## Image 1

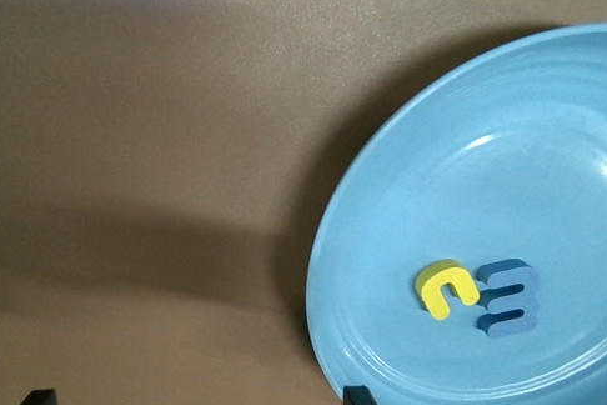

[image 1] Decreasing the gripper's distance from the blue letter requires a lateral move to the right.
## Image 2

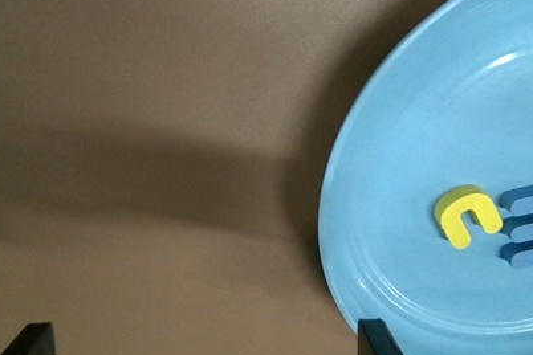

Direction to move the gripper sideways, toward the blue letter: right.
